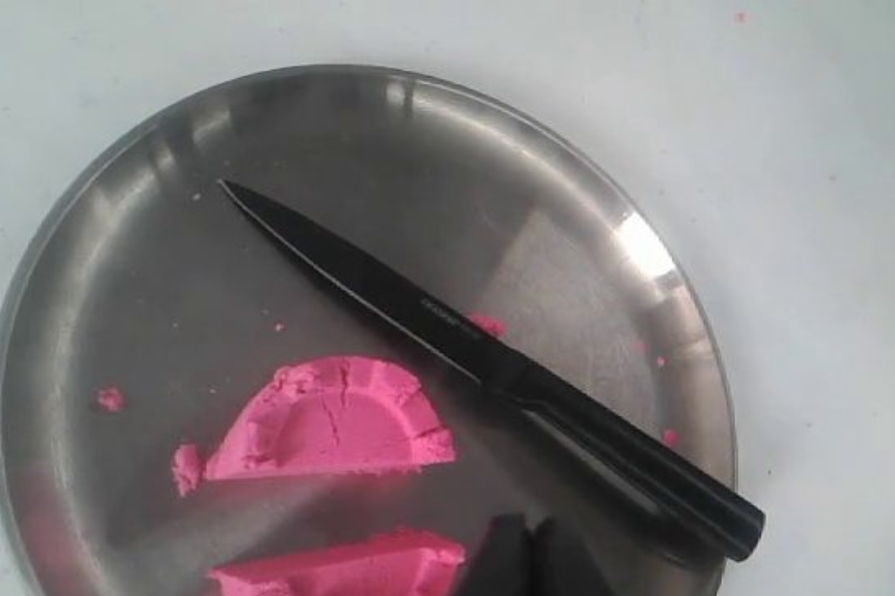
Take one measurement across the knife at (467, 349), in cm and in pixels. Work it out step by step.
Actual span ≈ 23.2 cm
Endpoints: (218, 182), (756, 543)
Span in the image = √((756 − 218)² + (543 − 182)²) = 648 px
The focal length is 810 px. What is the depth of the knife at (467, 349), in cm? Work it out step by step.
Distance = focal length × actual span ÷ span in the image = 810 × 23.2 ÷ 648 = 29.0 cm
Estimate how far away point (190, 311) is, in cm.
26.8
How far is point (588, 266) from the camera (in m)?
0.346
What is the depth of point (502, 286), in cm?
32.5
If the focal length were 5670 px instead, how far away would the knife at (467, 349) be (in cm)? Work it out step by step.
Distance = focal length × actual span ÷ span in the image = 5670 × 23.2 ÷ 648 = 203.0 cm
